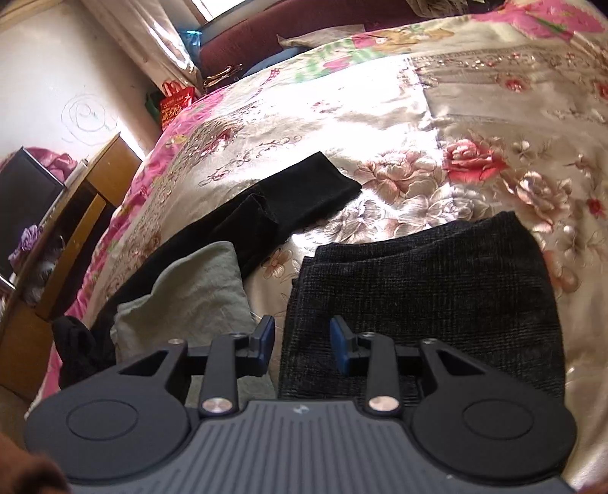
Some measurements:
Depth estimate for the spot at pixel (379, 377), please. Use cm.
6.7 cm.

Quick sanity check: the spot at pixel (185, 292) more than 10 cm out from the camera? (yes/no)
Yes.

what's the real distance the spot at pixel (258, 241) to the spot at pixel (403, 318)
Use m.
0.209 m.

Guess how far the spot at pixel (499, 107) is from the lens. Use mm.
338 mm.

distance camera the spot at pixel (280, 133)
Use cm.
53.9 cm.

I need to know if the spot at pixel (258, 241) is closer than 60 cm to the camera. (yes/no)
Yes.

